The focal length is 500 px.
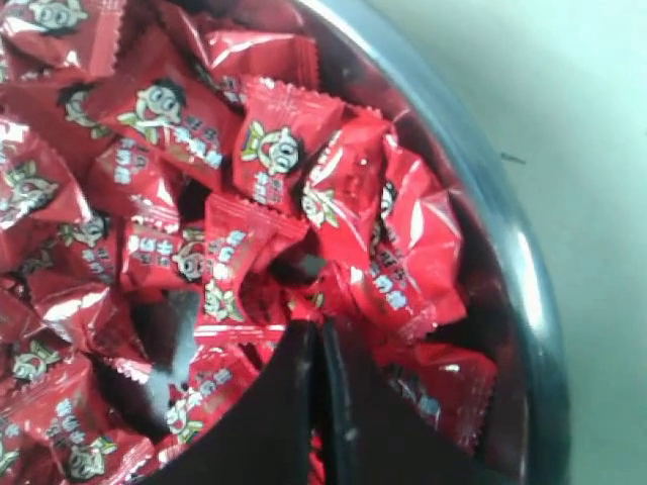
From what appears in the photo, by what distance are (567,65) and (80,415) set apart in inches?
6.54

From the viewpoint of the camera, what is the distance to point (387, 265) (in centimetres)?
12.3

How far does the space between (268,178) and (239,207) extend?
14mm

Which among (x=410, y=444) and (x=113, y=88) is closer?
(x=410, y=444)

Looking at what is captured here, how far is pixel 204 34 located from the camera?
5.08 inches

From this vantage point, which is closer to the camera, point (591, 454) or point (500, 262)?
point (500, 262)

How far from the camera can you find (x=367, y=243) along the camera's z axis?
12.0 centimetres

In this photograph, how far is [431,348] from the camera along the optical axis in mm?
121

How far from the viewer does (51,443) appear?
0.477 feet

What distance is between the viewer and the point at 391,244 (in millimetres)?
123

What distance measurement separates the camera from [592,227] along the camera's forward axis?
0.126 m

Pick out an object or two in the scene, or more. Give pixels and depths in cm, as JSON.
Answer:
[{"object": "red candy", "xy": [302, 301], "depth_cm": 13.1}]

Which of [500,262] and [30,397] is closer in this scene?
[500,262]

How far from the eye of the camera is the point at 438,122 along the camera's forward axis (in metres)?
0.098

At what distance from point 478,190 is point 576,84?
0.171 ft

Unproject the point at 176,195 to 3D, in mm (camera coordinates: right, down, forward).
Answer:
(-41, -7, 141)

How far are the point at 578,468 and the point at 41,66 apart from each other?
0.171m

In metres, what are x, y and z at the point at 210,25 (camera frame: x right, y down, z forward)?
(-0.029, -0.051, 0.130)
